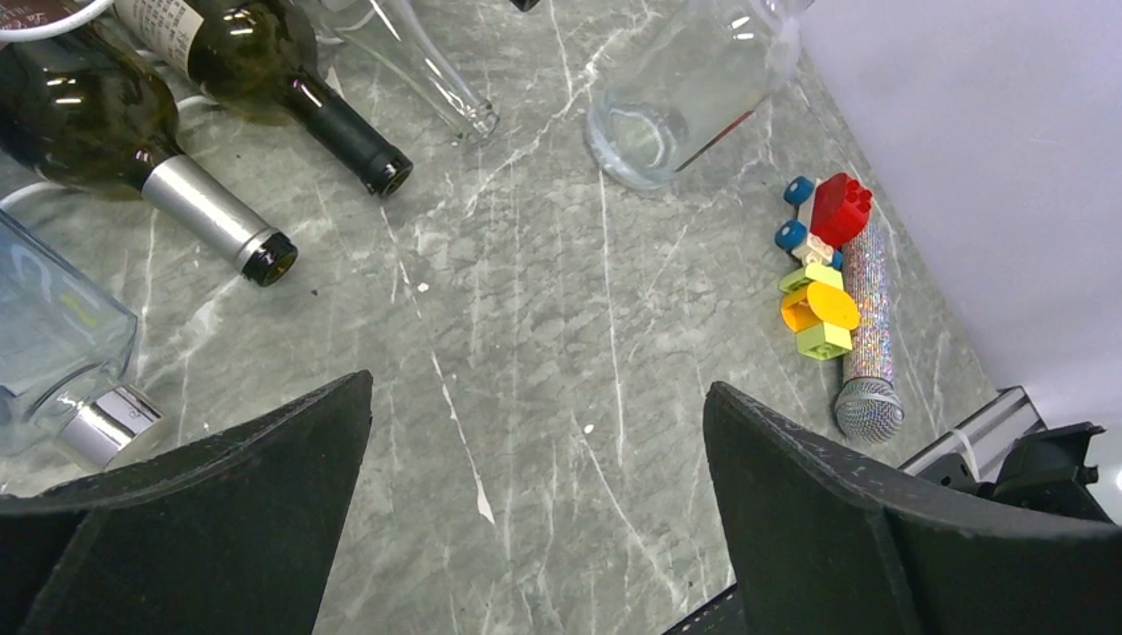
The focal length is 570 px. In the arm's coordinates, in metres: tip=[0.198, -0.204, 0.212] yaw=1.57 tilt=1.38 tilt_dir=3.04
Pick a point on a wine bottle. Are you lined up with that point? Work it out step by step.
Wine bottle: at (87, 105)
Going straight down, the gripper lands at: (376, 500)
Gap right in the image ≈ -0.165 m
Gap up in the image ≈ 0.147 m
Image right, in the arm's axes = (cos(yaw), sin(yaw)) = (cos(1.57), sin(1.57)) = (0.001, 1.000)
Image up, in the arm's axes = (-sin(yaw), cos(yaw)) = (-1.000, 0.001)
Move = gap right × image right + gap up × image up = -0.165 × (0.001, 1.000) + 0.147 × (-1.000, 0.001) = (-0.147, -0.165) m
Target = tip + move = (0.198, -0.204) + (-0.147, -0.165) = (0.051, -0.369) m
Distance to move = √((-0.147)² + (-0.165)²) = 0.221 m
Lined up (within 0.02 m)? 0.221 ≥ 0.02, so no
